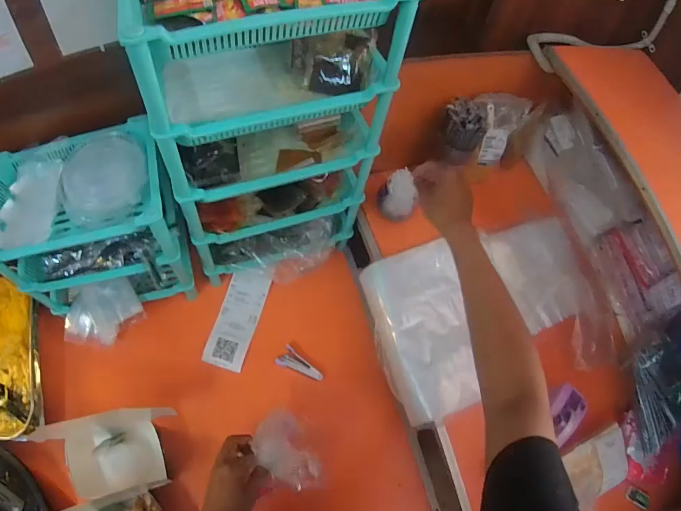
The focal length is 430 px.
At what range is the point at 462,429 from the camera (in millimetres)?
700

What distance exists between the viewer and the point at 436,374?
741 millimetres

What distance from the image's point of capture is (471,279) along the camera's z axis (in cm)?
54.2

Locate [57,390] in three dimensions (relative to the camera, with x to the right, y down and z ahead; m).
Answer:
(-0.552, 0.283, 0.695)

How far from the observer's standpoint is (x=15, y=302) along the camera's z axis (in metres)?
0.71

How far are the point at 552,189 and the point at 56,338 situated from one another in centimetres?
115.4

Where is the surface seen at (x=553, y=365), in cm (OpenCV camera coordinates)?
(42.6, 21.9, 76.0)

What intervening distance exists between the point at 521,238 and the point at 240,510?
0.71 m

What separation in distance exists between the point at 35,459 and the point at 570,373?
1045 millimetres

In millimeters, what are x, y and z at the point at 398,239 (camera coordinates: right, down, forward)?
(114, -30, 839)

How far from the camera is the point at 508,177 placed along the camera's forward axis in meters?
0.99

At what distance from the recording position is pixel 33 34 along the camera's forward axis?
0.41 metres

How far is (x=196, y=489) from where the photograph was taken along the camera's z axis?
2.190ft

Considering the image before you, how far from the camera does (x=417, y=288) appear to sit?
0.80 meters

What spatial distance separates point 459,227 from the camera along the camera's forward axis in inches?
22.87

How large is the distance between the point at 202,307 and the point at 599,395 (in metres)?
0.85

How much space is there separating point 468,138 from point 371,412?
1.755 ft

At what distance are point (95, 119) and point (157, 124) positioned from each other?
0.27 m
